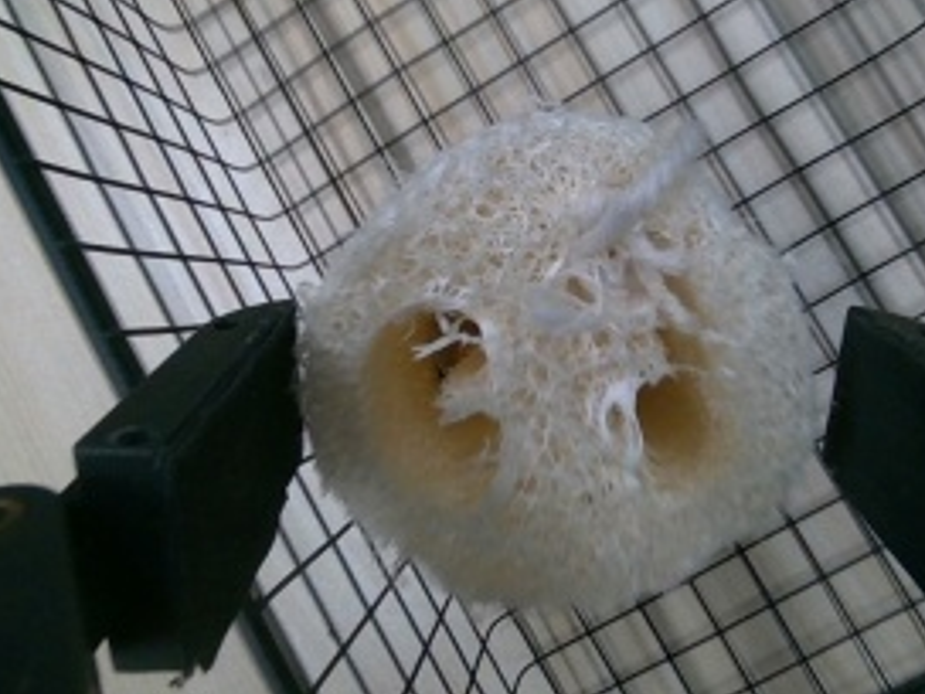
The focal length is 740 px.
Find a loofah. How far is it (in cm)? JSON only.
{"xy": [556, 338], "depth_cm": 8.5}
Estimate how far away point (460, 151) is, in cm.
7.5
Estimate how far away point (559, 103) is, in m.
0.167
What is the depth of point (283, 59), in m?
0.176
